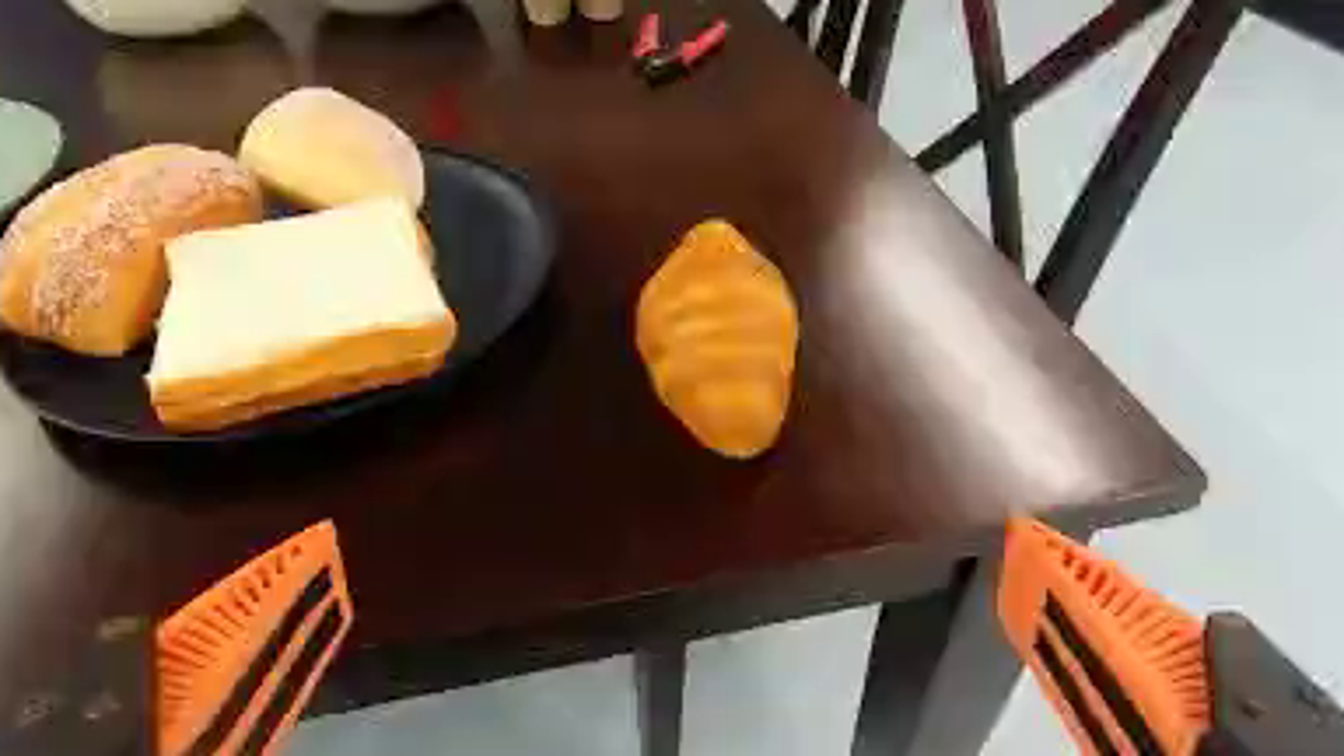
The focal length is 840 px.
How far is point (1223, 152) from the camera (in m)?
2.13
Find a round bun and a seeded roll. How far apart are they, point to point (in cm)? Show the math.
Round bun: pixel (334, 148), depth ≈ 42.6 cm
Seeded roll: pixel (99, 246), depth ≈ 36.4 cm
Gap across the image ≈ 9.8 cm
Depth gap = 42.6 − 36.4 = 6.2 cm
Straight-line distance = √(gap across the image² + depth gap²) = √(9.8² + 6.2²) = 11.6 cm
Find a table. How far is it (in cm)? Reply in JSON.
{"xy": [922, 355], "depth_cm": 38.3}
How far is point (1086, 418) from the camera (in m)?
0.35
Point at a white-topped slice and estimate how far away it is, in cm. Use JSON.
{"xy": [299, 295], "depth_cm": 34.4}
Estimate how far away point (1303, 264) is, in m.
1.73
